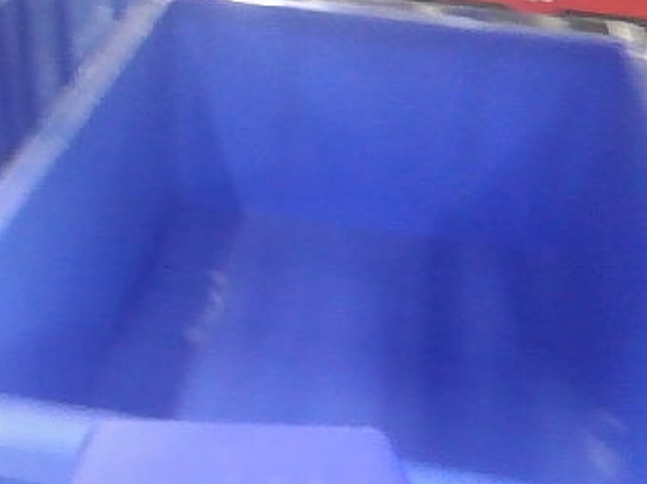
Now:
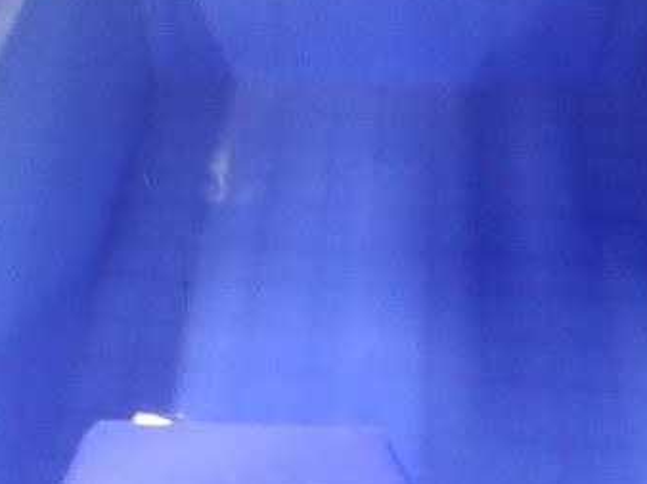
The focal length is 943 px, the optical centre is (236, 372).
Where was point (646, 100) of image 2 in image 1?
[566, 254]
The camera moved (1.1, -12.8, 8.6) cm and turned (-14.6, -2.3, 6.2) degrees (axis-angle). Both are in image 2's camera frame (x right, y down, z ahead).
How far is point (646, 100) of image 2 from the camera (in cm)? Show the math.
Same point in image 1: (566, 254)
Lens distortion: small
With the camera's turn undone = (566, 254) rotated by (14.6, 2.3, -6.2) degrees = (606, -49)
Shift in y = -49 - 100 = -149 px
Pixels from centre = -49 - 372 = -421 px
Depth = (focal length × move down - pixels from centre × move ahead) / shift = (943 × (-12.8) - (-421) × 8.6) / (-149) = (-12070.4 - (-3620.6)) / (-149) = -8449.8 / (-149) = 56.7 cm
